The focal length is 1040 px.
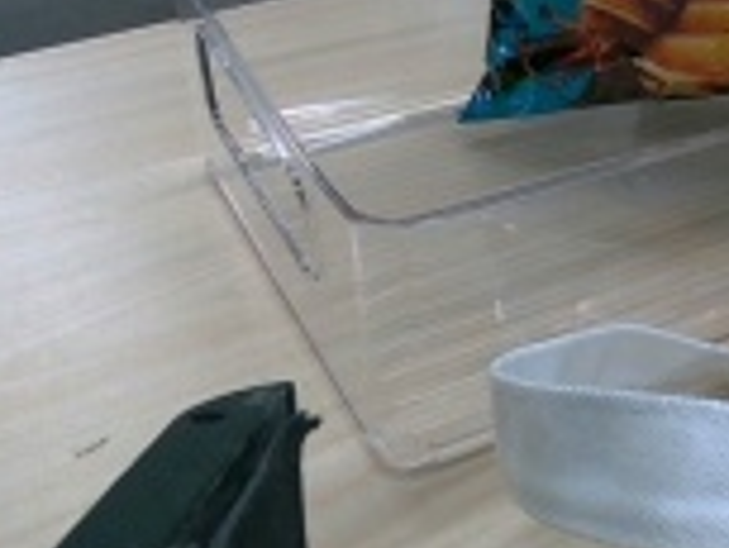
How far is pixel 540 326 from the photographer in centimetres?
24.8

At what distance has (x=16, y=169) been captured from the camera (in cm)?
36.5

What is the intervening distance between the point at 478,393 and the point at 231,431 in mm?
169

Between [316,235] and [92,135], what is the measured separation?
0.170m

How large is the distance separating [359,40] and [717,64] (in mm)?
120

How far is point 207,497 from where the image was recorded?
80mm

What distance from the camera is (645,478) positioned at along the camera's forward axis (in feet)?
0.482

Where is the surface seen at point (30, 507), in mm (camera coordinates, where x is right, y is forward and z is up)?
(-78, 258, -56)

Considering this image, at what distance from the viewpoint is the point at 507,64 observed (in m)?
0.332

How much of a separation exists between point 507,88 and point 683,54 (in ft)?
0.186

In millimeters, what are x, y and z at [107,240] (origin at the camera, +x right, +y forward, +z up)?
(-76, 335, 9)

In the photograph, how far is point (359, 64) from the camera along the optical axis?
371 millimetres

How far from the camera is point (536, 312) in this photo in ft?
0.800

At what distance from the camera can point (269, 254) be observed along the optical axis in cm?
31.6

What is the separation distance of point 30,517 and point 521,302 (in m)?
0.126

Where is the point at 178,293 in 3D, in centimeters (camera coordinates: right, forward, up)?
(-5.2, 31.5, -0.6)

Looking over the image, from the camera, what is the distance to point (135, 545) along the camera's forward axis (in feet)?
0.241

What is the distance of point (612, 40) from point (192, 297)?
148 millimetres
